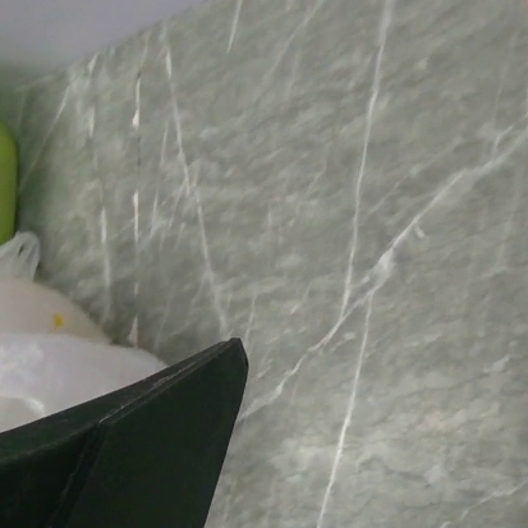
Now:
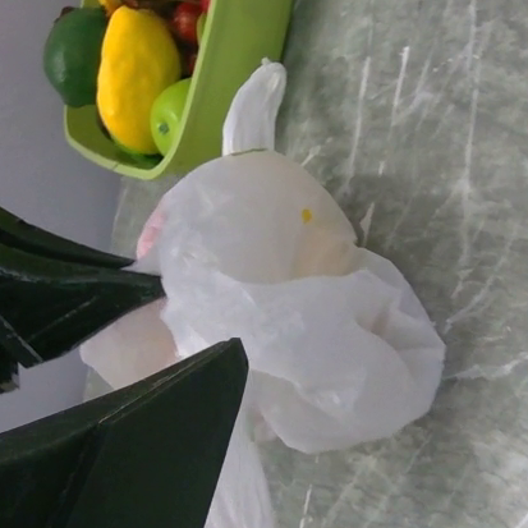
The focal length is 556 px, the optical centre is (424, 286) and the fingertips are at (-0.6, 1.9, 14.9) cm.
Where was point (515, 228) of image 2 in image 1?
[255, 288]
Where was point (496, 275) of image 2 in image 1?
[251, 327]
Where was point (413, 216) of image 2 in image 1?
[174, 313]
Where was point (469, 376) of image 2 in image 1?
[253, 411]
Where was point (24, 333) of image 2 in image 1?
out of view
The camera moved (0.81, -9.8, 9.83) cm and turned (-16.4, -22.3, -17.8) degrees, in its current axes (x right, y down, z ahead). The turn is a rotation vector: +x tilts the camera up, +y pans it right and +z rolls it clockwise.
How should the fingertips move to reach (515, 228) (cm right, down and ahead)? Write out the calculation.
Match in image 1: (255, 288)
Lens distortion: small
Corrected for the turn = (255, 288) rotated by (16.4, 22.3, 17.8) degrees = (505, 109)
Disparity in y = 109 - 228 = -119 px
Pixels from centre = 109 - 286 = -177 px
Depth = (focal length * move down - pixels from centre * move ahead) / disparity = (556 * (-9.8) - (-177) * 9.83) / (-119) = (-5448.8 - (-1739.91)) / (-119) = -3708.89 / (-119) = 31.2 cm
Right of the camera = (x - centre x) * depth / focal length = (515 - 424) * 31.2 / 556 = 5.1 cm
Down from the camera = (y - centre y) * depth / focal length = (228 - 286) * 31.2 / 556 = -3.3 cm
Offset = (right, down, depth) - fingertips = (5.1, -3.3, 31.2) - (-0.6, 1.9, 14.9) = (5.7, -5.2, 16.3) cm
Would the fingertips close on that exact spot? no
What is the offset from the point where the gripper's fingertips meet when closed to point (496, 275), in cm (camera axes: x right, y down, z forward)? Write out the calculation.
Match in image 1: (251, 327)
Lens distortion: small
Corrected for the turn = (251, 327) rotated by (16.4, 22.3, 17.8) degrees = (490, 147)
Disparity in y = 147 - 275 = -128 px
Pixels from centre = 147 - 286 = -139 px
Depth = (focal length * move down - pixels from centre * move ahead) / disparity = (556 * (-9.8) - (-139) * 9.83) / (-128) = (-5448.8 - (-1366.37)) / (-128) = -4082.43 / (-128) = 31.9 cm
Right of the camera = (x - centre x) * depth / focal length = (496 - 424) * 31.9 / 556 = 4.1 cm
Down from the camera = (y - centre y) * depth / focal length = (275 - 286) * 31.9 / 556 = -0.6 cm
Offset = (right, down, depth) - fingertips = (4.1, -0.6, 31.9) - (-0.6, 1.9, 14.9) = (4.7, -2.5, 17.0) cm
Would the fingertips close on that exact spot? no
